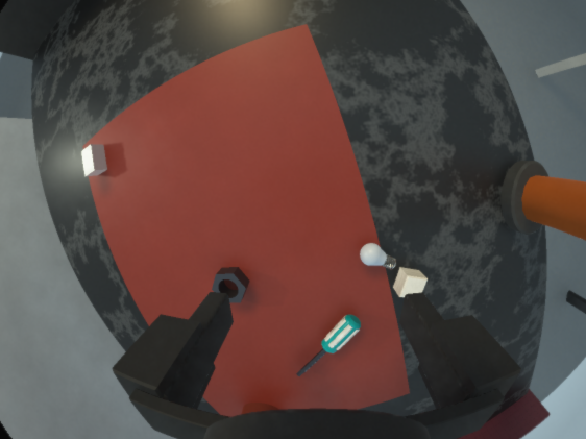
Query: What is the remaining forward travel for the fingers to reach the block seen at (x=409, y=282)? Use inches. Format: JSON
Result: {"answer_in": 3.0}
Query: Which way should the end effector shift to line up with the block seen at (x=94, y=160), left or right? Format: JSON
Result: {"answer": "left"}
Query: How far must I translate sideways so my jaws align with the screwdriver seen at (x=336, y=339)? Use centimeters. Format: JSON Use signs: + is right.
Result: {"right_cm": 2.0}
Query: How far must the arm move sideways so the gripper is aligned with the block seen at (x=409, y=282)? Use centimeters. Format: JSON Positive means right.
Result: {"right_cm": 8.7}
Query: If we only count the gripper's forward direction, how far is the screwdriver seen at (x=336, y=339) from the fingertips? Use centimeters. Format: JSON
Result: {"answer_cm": 7.7}
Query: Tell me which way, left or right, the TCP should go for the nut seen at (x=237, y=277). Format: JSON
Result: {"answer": "left"}
